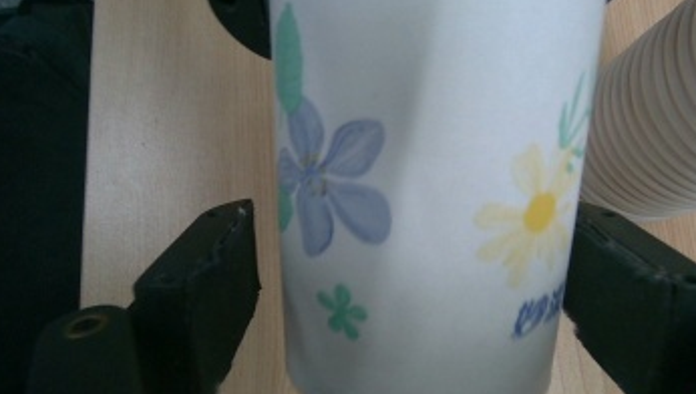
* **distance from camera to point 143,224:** 7.3 inches
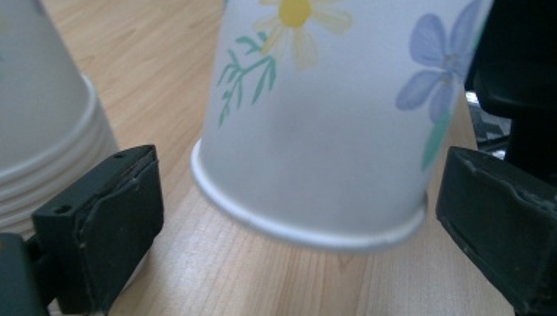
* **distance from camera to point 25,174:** 3.7 inches
